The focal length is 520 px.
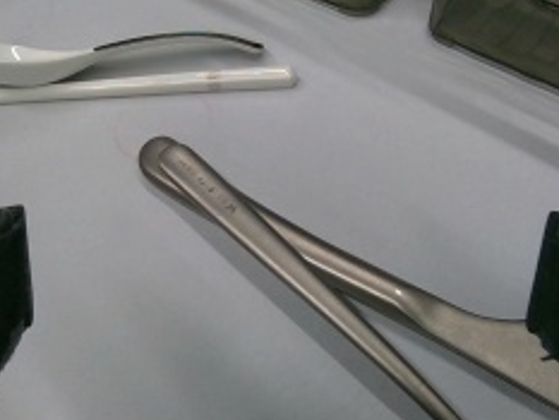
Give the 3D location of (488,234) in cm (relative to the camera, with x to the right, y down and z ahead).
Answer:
(6.2, 0.7, 16.4)

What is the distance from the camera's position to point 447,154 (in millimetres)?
182

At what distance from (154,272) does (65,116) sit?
3.46 inches

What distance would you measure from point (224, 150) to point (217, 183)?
20 mm

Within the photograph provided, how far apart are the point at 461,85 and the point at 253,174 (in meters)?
0.086

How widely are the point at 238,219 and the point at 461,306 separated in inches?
2.73

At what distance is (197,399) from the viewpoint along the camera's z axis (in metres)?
0.141

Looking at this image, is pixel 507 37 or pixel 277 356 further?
pixel 507 37

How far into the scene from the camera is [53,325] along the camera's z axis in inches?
6.12

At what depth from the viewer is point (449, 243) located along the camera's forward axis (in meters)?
0.163

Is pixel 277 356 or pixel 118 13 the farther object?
pixel 118 13

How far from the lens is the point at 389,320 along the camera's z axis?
151mm

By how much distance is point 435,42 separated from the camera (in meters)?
0.215

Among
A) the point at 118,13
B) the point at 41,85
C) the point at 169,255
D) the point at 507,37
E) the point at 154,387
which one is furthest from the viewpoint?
the point at 118,13

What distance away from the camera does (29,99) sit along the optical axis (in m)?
0.214

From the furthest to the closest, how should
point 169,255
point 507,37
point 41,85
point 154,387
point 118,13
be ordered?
point 118,13 → point 41,85 → point 507,37 → point 169,255 → point 154,387

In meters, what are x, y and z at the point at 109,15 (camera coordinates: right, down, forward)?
(-0.084, -0.095, 0.244)

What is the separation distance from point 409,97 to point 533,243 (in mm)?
69

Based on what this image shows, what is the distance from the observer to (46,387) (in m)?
0.145

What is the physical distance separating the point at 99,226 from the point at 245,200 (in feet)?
0.169

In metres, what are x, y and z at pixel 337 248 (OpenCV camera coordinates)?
(0.017, 0.011, 0.162)

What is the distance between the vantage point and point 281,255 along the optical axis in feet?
0.525

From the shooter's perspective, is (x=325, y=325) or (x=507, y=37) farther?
(x=507, y=37)
